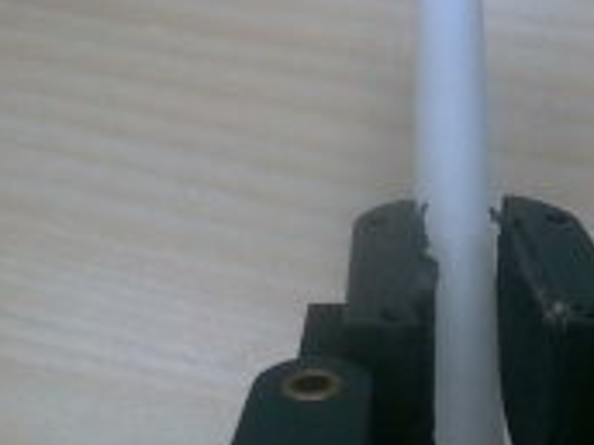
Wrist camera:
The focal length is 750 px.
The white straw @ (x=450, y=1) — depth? Looking through the camera, the white straw @ (x=450, y=1) is about 12.2 centimetres away.
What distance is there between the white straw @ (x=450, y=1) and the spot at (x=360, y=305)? The distance of the white straw @ (x=450, y=1) from the spot at (x=360, y=305) is about 6.5 centimetres.
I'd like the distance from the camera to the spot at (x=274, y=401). The spot at (x=274, y=401) appears at a camera distance of 6.8 centimetres.
